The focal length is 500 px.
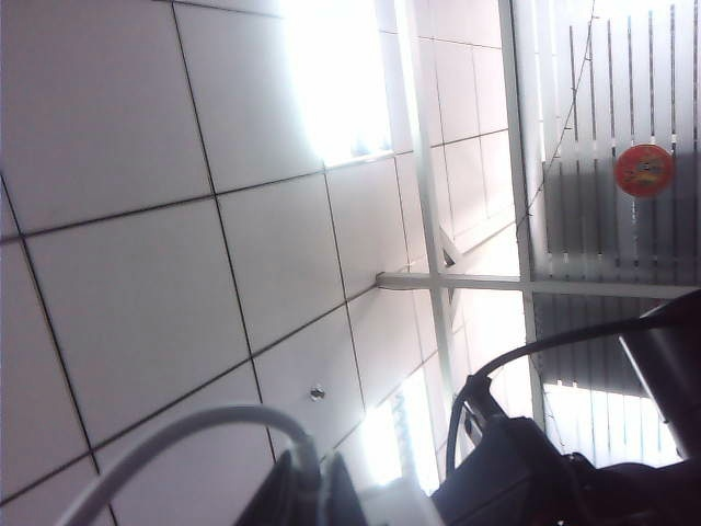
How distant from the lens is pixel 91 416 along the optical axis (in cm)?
128.1

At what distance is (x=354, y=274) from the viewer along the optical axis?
2.124 metres

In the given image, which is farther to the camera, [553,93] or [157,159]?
[553,93]

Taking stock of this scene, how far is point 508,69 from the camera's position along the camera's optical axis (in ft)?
5.700

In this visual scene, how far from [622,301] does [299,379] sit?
1182mm

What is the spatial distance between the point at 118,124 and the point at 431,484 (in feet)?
7.438

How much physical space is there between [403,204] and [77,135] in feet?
4.884

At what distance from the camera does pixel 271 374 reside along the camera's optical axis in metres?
1.758

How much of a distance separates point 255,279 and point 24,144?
2.507 feet

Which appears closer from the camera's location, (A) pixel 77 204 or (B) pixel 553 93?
(A) pixel 77 204

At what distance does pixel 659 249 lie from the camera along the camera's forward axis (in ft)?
5.348

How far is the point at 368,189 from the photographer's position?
2196 millimetres

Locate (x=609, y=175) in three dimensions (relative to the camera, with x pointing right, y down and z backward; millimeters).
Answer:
(827, -293, -1658)

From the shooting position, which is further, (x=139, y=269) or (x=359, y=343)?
(x=359, y=343)

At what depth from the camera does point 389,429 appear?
233.5 centimetres

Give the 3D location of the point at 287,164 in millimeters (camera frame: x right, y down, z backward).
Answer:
(-265, -363, -1813)

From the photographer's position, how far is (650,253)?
1.649m

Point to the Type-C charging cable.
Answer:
(171, 431)
